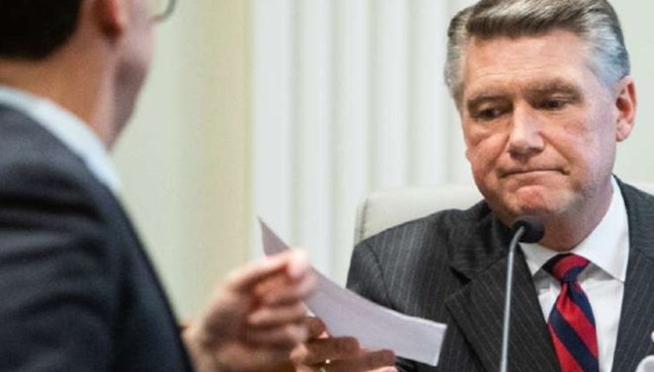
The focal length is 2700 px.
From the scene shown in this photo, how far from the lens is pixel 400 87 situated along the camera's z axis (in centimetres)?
630

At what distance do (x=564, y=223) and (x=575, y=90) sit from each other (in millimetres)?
237

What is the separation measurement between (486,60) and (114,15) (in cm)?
247

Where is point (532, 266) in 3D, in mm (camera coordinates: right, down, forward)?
(361, 142, 4731)

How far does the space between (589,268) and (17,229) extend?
2.71 meters

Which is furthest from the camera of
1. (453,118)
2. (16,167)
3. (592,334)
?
(453,118)

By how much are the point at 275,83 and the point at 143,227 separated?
483 millimetres

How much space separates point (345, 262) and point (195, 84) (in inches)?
23.4

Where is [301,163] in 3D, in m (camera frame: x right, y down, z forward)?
(-0.06, -0.05, 6.35)

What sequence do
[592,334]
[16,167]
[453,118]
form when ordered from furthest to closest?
[453,118] > [592,334] > [16,167]

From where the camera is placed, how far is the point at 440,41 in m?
6.29

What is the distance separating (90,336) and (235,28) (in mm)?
4480

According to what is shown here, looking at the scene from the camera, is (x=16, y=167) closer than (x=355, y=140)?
Yes

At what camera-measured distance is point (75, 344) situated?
206cm

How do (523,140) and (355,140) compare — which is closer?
(523,140)

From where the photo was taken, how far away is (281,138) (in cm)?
633

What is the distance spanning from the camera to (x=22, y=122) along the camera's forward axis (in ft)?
7.49

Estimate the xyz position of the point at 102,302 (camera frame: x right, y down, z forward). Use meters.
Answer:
(-0.18, 0.09, 2.12)

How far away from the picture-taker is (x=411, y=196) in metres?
5.17

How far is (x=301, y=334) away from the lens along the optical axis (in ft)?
9.30

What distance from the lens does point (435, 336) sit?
349 cm

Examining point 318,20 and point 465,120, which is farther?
point 318,20

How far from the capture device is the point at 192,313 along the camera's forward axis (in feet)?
21.3
